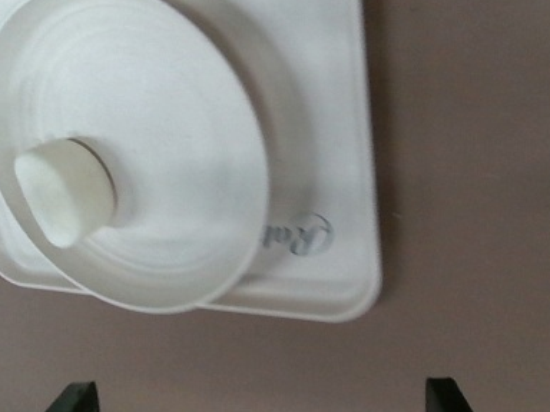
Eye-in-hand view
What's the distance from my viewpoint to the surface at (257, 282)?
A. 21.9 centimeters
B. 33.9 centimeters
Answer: B.
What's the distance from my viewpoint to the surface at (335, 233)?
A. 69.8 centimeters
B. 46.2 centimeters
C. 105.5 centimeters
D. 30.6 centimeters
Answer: D.
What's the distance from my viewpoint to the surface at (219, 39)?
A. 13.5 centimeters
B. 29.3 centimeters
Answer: B.
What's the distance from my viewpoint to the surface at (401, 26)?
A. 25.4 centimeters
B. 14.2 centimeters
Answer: A.
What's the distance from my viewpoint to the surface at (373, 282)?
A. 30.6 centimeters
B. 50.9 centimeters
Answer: A.
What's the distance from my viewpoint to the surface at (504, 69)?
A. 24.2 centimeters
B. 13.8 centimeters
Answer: A.
